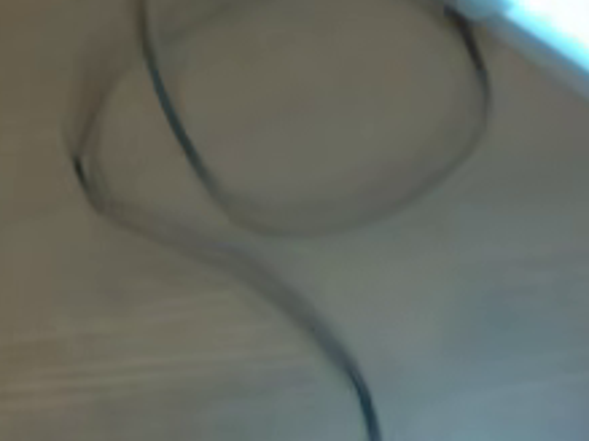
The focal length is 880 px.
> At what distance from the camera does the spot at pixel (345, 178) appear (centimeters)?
It's 49.3 centimeters away.
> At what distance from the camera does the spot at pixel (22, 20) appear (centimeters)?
63.0 centimeters, roughly.
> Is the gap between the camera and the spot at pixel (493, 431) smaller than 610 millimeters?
Yes
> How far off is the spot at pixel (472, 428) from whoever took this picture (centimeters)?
Approximately 41.2 centimeters.
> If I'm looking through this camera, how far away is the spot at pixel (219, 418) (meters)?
The depth is 0.439 meters.
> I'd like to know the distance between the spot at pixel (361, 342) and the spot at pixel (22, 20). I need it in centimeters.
I get 36.6 centimeters.
